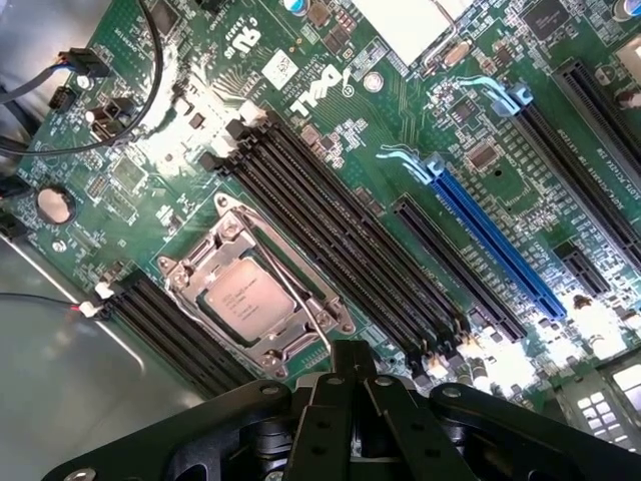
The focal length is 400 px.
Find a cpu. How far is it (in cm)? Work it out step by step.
Location: (245, 297)
Endpoints: (219, 275), (273, 325)
Apparent span = √((273 − 219)² + (325 − 275)²) = 74 px
Physical span ≈ 4.0 cm
Distance = focal length × physical span / apparent span = 400 × 4.0 / 74 = 21.6 cm
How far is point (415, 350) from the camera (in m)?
0.211
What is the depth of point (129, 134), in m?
0.201
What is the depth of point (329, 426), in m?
0.086
